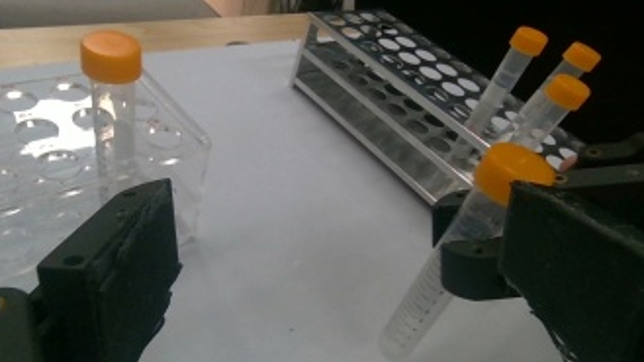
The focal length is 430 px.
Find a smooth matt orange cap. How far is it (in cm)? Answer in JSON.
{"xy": [568, 92], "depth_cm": 23.8}
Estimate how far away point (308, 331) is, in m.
0.230
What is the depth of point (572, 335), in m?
0.076
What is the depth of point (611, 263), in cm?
6.8
